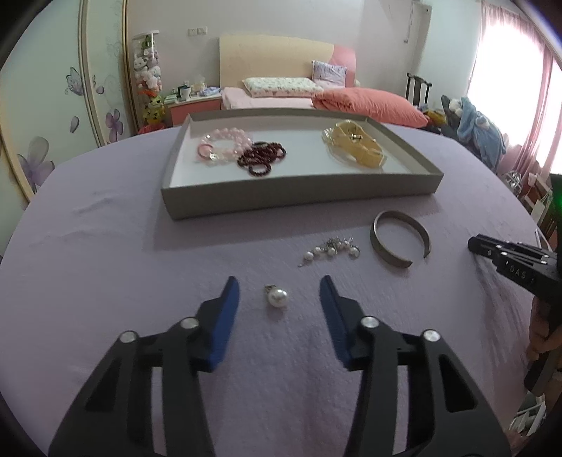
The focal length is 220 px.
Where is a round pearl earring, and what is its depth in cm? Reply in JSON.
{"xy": [278, 298], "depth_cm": 13.3}
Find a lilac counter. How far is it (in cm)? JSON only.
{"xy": [105, 267], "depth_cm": 13.7}
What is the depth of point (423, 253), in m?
0.175
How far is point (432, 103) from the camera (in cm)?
195.9
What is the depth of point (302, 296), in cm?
14.2
